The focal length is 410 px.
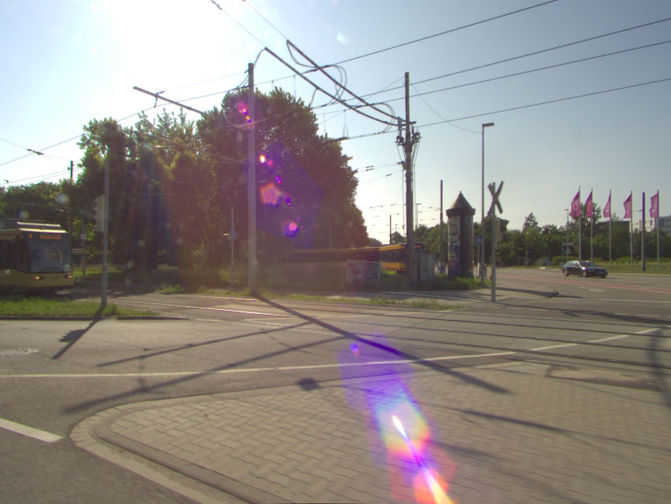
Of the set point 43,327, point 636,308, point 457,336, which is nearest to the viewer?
point 457,336

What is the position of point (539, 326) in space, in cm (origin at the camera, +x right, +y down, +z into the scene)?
(497, 176, 1030)

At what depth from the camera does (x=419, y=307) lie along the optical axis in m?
14.1

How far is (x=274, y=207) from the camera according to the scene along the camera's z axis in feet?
136

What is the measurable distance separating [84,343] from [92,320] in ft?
12.3

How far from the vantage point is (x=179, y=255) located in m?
45.7

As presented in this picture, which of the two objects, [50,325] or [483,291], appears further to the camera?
[483,291]

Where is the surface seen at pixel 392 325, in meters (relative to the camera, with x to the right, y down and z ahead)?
(1.41, 1.77, 10.33)

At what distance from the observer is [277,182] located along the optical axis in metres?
38.7

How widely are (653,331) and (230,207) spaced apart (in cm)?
3572

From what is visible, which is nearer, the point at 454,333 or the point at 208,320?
the point at 454,333

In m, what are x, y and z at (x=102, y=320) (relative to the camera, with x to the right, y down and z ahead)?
(-6.22, 1.76, 10.68)

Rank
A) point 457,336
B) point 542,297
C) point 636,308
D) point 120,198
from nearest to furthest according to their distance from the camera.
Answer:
point 457,336 < point 636,308 < point 542,297 < point 120,198

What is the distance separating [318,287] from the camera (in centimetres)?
2122

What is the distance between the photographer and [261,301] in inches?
630

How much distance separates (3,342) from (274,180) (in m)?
32.3

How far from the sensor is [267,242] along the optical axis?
45534 mm

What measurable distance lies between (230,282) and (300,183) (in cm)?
2164

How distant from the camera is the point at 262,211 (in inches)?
1727

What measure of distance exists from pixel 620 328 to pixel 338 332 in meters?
6.70

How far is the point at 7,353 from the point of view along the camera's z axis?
265 inches

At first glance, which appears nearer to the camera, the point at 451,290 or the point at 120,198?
the point at 451,290

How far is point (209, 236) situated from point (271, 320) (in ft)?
163
